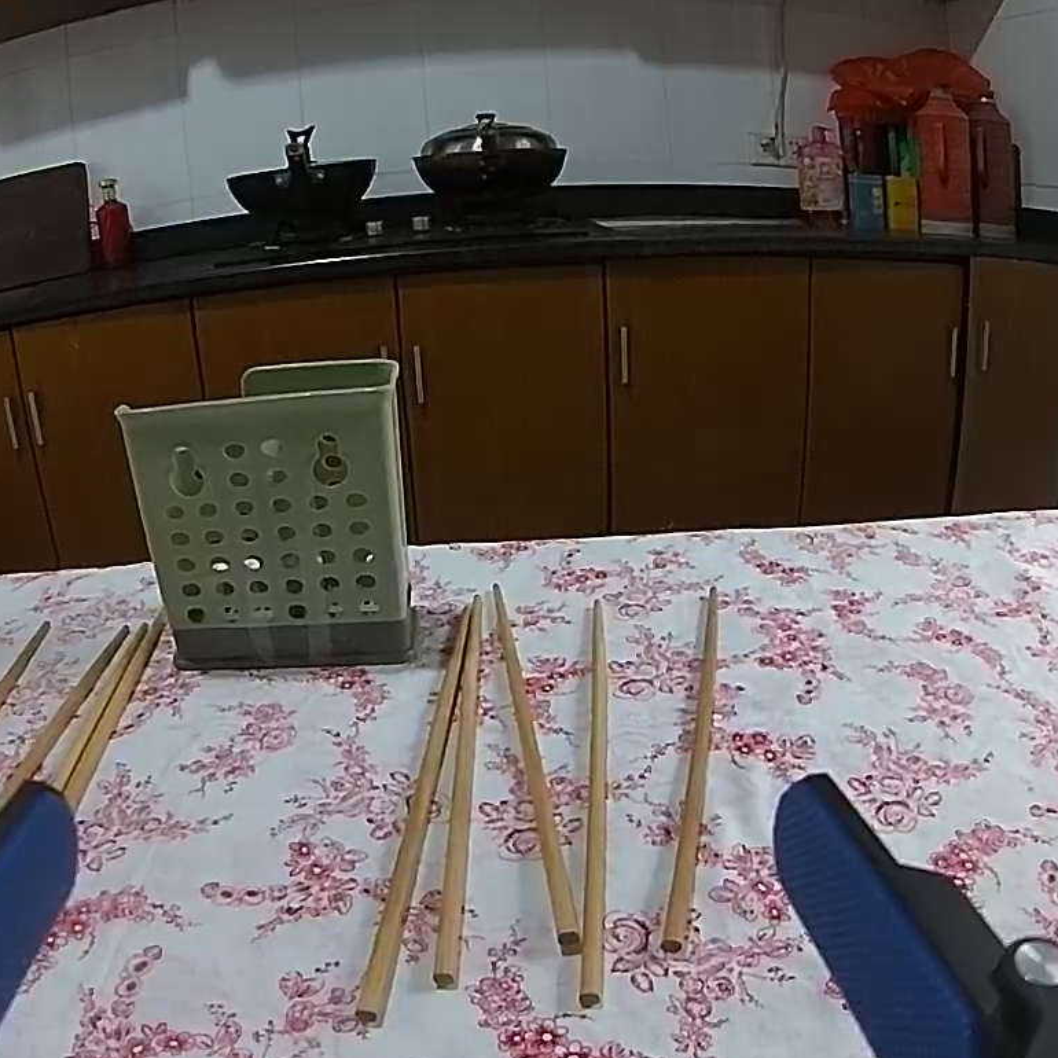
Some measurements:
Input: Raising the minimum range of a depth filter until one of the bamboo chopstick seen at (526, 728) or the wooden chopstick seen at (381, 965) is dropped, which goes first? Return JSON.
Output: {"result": "the wooden chopstick"}
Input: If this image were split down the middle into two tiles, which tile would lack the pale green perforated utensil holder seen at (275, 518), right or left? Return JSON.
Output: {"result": "right"}
